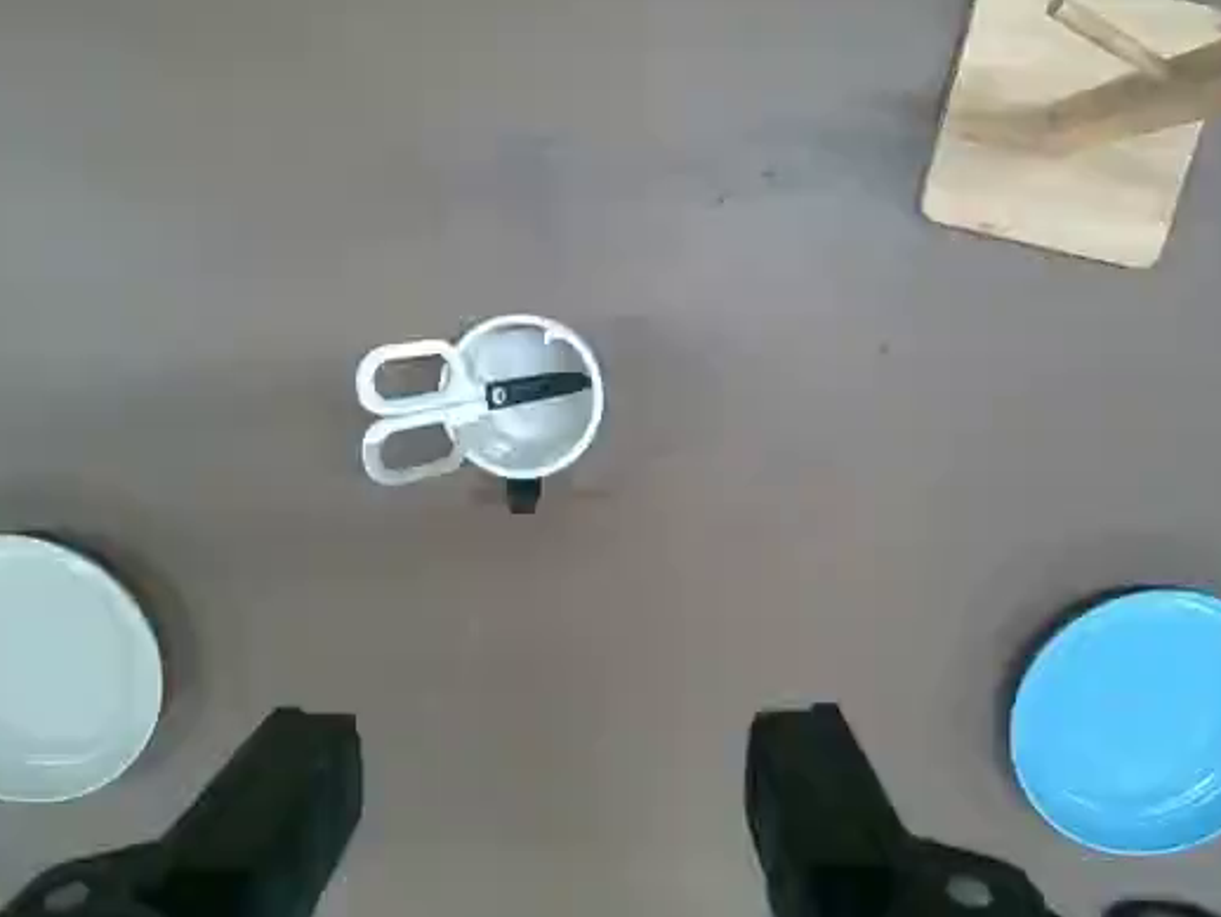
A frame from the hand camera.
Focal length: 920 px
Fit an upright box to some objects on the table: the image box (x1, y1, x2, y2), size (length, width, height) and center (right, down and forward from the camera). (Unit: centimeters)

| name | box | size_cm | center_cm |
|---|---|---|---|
| white cup | [356, 314, 603, 512] | [12.9, 11.7, 11.2] | [-7.3, -3.8, 55.8] |

